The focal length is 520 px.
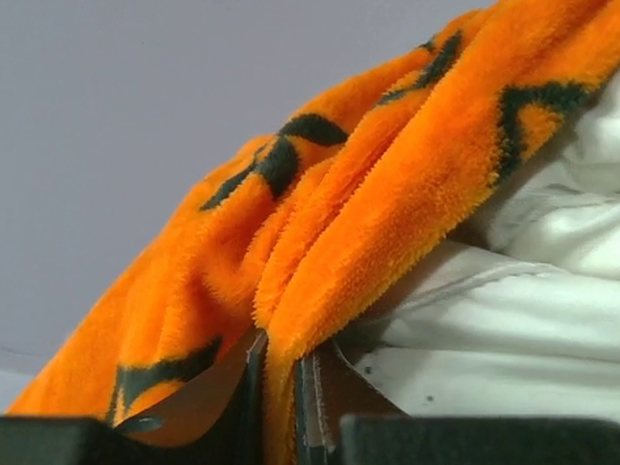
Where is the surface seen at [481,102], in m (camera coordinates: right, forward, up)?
(0.042, 0.128, 0.032)

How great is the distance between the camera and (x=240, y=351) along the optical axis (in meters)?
0.110

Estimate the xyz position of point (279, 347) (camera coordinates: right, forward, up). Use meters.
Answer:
(-0.006, 0.109, -0.025)

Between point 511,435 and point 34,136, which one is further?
point 34,136

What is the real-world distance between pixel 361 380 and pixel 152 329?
7.2cm

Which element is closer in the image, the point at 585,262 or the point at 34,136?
the point at 585,262

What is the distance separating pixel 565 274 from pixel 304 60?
0.519 m

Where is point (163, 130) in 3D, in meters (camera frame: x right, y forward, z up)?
(-0.163, 0.579, 0.113)

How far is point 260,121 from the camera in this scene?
24.08 inches

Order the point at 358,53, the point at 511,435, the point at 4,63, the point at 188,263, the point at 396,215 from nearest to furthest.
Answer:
the point at 511,435 < the point at 396,215 < the point at 188,263 < the point at 4,63 < the point at 358,53

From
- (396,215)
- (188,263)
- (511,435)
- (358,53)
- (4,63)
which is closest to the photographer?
(511,435)

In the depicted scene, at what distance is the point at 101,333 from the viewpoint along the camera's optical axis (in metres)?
0.170

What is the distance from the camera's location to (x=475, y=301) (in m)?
0.131

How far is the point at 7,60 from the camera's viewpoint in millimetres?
497

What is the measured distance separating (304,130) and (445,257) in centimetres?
6.5

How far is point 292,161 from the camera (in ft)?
0.531

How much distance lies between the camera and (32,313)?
0.634 meters

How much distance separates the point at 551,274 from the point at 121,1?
0.505 m

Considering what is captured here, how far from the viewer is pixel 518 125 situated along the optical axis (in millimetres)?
126

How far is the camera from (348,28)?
0.594 metres

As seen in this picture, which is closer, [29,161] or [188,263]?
[188,263]

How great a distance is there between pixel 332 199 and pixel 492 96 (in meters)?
0.047

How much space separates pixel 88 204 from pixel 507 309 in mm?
558
